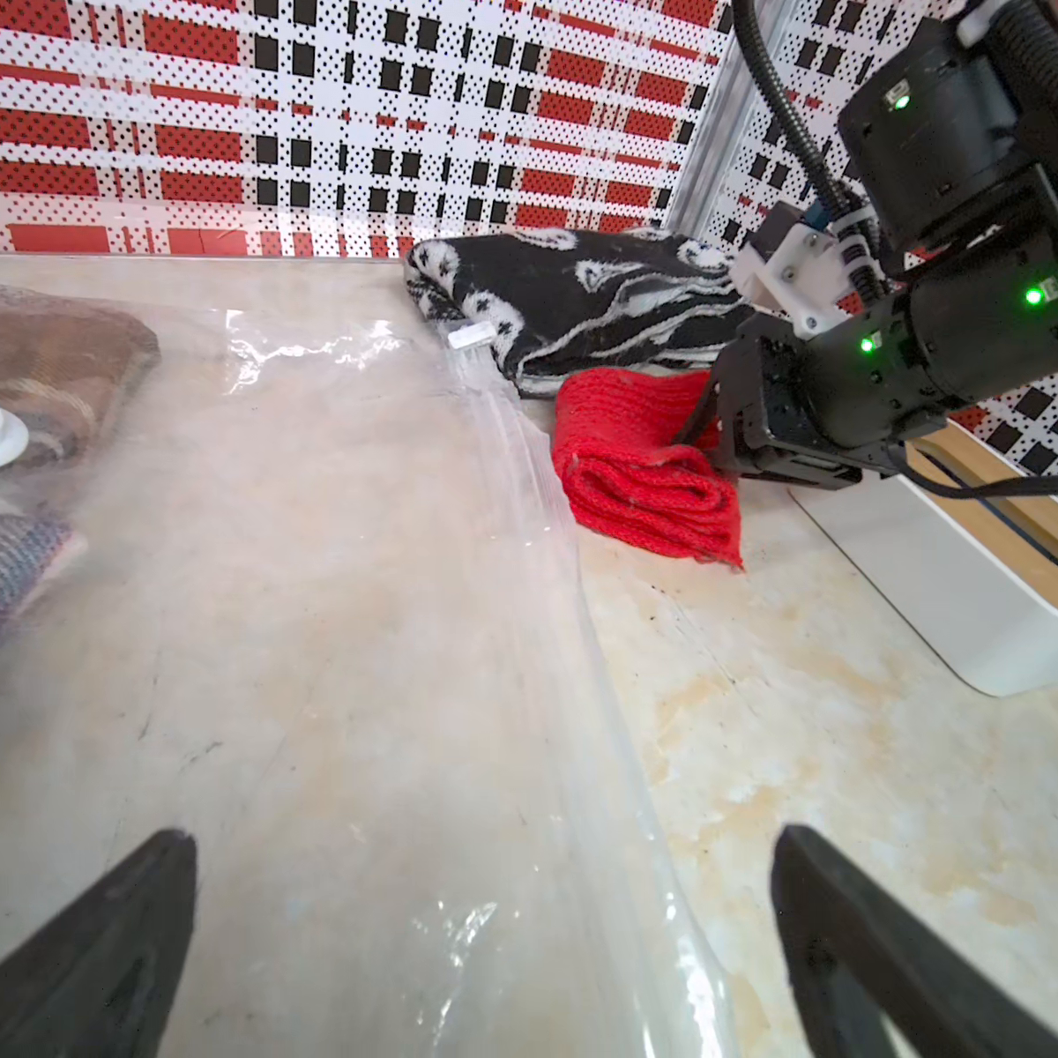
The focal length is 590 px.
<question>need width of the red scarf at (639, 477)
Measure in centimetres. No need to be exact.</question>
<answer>About 9 centimetres.</answer>
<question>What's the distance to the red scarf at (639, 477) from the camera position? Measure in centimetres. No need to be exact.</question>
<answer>About 34 centimetres.</answer>
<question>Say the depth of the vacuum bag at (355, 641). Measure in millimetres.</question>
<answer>About 266 millimetres.</answer>
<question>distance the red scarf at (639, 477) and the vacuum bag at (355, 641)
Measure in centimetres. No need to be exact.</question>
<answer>About 18 centimetres.</answer>
